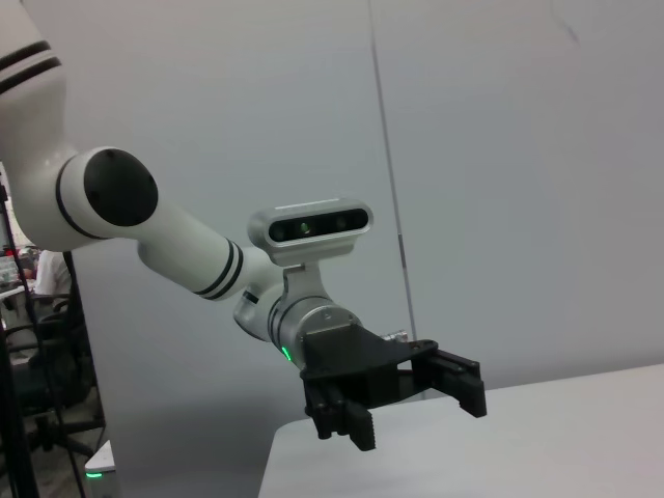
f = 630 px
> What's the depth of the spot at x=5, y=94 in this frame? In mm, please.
414 millimeters
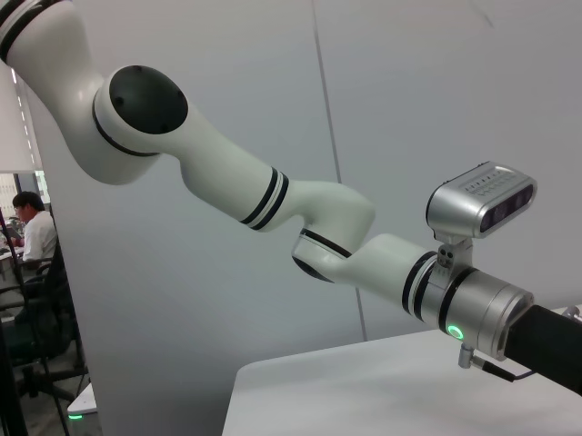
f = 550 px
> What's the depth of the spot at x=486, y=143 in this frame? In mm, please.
808 millimeters
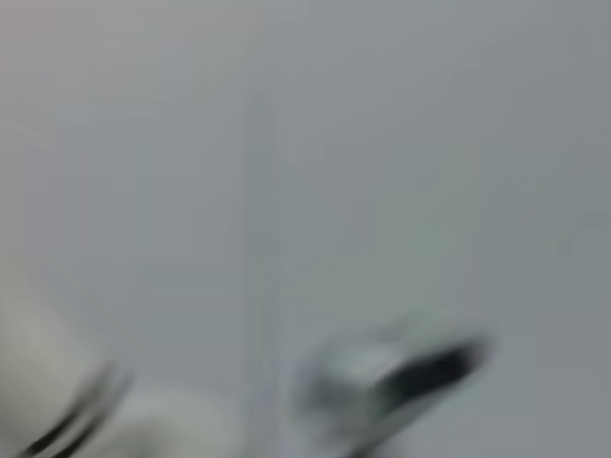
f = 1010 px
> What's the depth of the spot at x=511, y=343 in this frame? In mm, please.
865 millimeters
